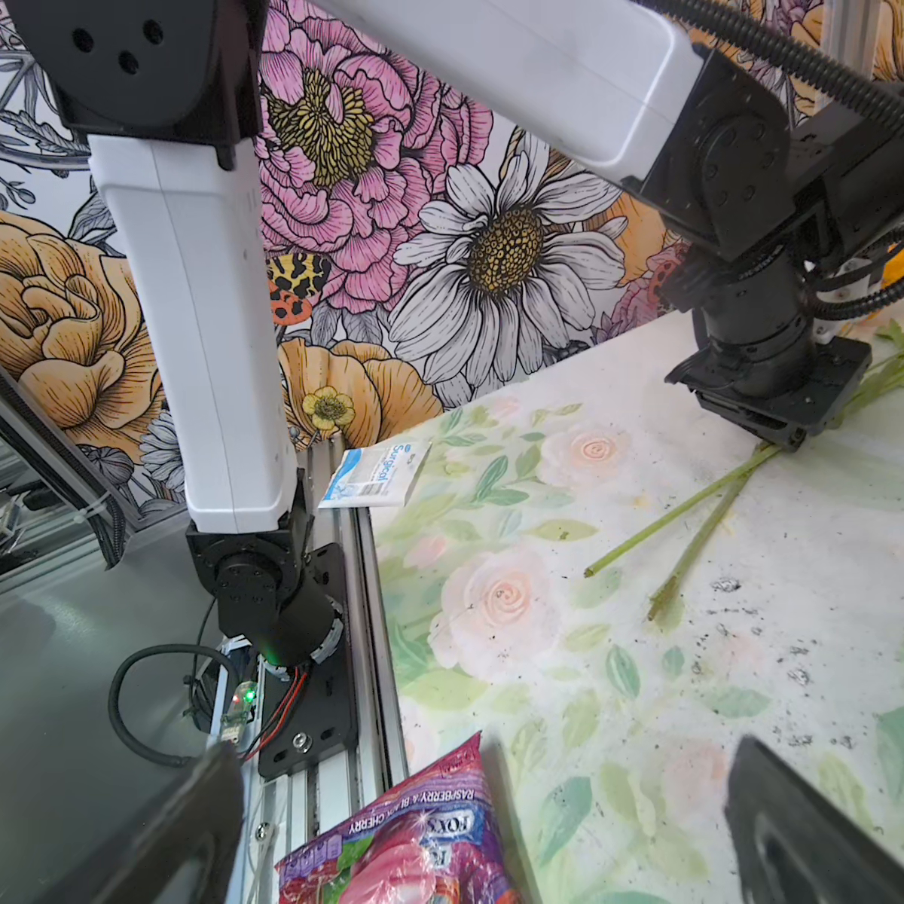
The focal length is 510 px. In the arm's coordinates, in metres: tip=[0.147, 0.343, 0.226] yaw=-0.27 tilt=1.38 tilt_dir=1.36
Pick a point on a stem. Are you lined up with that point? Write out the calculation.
Stem: at (757, 459)
Spot straight below the gripper: below the picture
Offset right in the picture: about 0.180 m
Offset up in the picture: about 0.297 m
Picture right, in the arm's axes = (cos(yaw), sin(yaw)) = (cos(-0.27), sin(-0.27)) = (0.964, -0.267)
Picture up, in the arm's axes = (-sin(yaw), cos(yaw)) = (0.267, 0.964)
Move = offset right * picture right + offset up * picture up = 0.180 * (0.964, -0.267) + 0.297 * (0.267, 0.964) = (0.253, 0.238) m
Goal = tip + move = (0.147, 0.343) + (0.253, 0.238) = (0.400, 0.581) m
Length of the move = sqrt(0.253^2 + 0.238^2) = 0.347 m
Lined up (within 0.02 m)? 0.347 >= 0.02, so no
